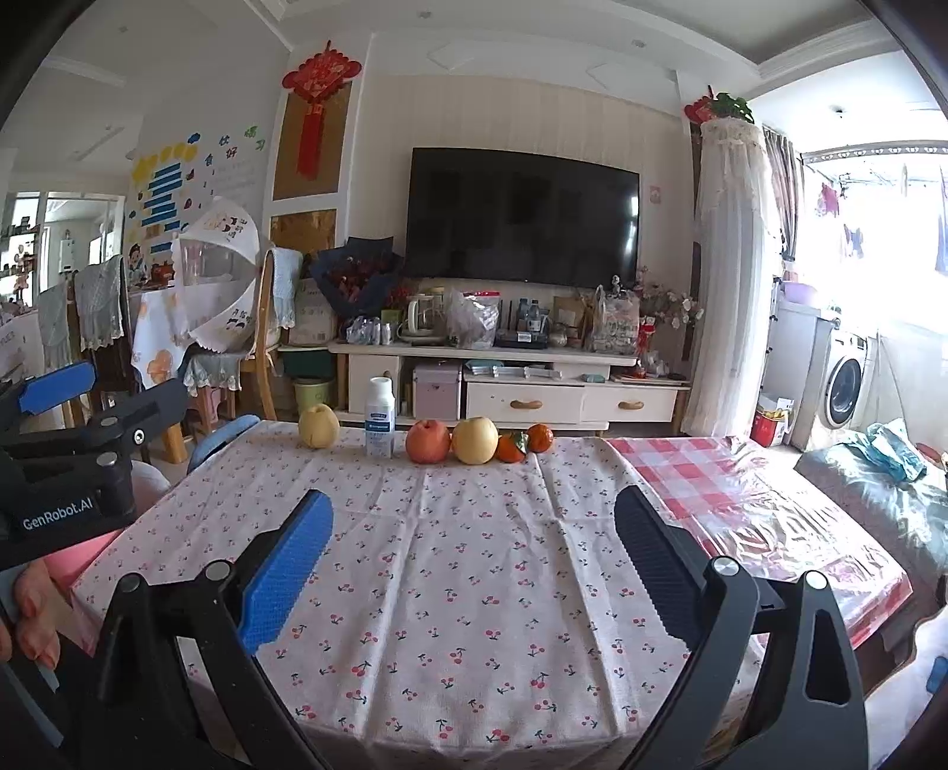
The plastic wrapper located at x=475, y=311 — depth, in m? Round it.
Approximately 1.57 m.
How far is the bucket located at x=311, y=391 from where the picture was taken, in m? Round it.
Around 1.68 m.
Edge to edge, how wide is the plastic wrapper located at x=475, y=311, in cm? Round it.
The plastic wrapper located at x=475, y=311: about 23 cm.
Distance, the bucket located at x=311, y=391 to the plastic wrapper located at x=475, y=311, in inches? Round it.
35 in
